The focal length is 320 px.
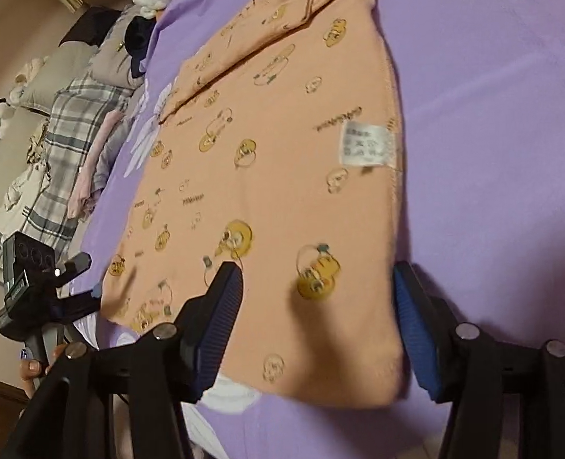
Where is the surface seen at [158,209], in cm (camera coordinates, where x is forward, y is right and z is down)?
(31.6, -12.9, -1.8)

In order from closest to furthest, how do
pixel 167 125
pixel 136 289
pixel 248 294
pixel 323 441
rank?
pixel 323 441 < pixel 248 294 < pixel 136 289 < pixel 167 125

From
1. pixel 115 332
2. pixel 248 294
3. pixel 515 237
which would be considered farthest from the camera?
pixel 115 332

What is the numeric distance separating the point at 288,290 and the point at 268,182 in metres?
0.07

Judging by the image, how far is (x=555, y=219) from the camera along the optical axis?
2.93 inches

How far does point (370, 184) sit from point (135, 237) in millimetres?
298

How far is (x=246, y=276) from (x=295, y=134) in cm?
8.8

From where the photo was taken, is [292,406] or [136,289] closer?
[292,406]

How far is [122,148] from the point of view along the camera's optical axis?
2.310 feet

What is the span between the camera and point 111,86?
102.6 cm

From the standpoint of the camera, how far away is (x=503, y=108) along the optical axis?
9.7 cm

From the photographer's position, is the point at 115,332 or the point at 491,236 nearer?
the point at 491,236

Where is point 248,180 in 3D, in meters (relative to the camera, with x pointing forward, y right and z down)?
(0.206, -0.023, -0.032)

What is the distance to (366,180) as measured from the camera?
13.7 cm

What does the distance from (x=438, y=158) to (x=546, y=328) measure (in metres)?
0.08

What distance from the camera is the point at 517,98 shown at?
0.09m

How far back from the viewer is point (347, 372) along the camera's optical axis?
10.9 centimetres

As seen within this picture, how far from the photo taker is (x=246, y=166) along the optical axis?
21.5cm

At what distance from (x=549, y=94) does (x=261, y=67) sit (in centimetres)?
24.3

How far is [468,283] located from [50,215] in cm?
111.9

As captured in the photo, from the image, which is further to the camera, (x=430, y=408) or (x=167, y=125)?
(x=167, y=125)

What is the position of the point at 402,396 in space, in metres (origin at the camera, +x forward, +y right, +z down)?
(0.096, 0.040, 0.060)

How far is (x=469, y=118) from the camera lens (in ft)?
0.36
